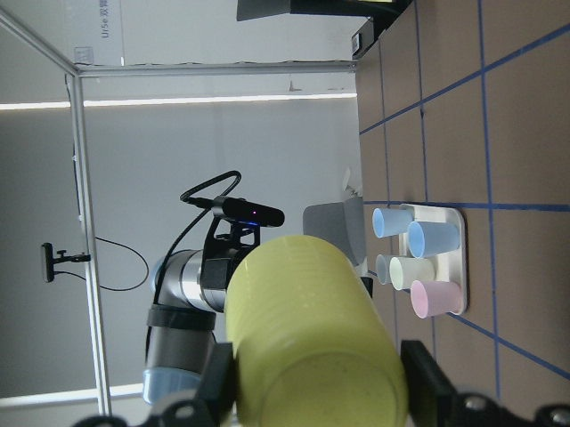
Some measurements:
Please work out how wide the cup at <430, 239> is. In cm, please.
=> 6.6
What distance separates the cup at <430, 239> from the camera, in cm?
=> 81.4
